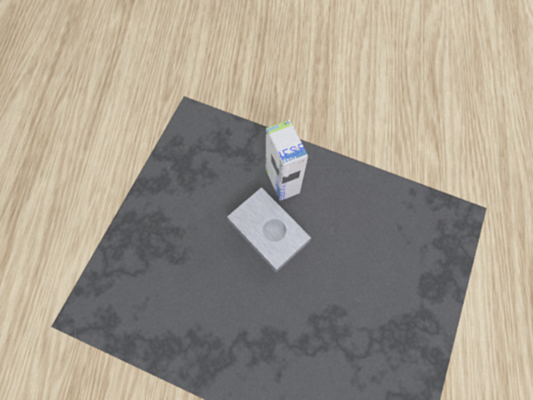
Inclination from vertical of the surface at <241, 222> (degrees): 89
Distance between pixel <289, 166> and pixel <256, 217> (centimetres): 8.0
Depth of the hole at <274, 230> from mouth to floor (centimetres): 1.3
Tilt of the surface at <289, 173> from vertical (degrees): 0
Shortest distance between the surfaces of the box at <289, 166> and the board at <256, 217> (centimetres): 0.9
